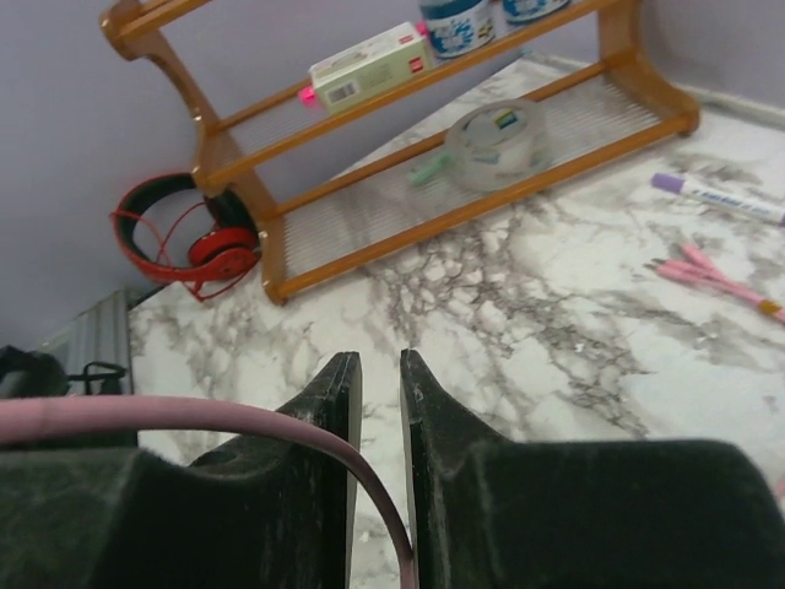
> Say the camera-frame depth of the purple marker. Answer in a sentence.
The purple marker sits about 41.5 cm away.
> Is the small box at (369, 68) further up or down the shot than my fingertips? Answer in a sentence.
The small box at (369, 68) is further up in the shot.
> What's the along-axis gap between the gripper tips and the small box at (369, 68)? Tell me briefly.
Looks like 37.7 cm.
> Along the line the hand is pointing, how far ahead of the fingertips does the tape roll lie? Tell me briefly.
Still 37.0 cm.
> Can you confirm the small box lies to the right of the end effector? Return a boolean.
false
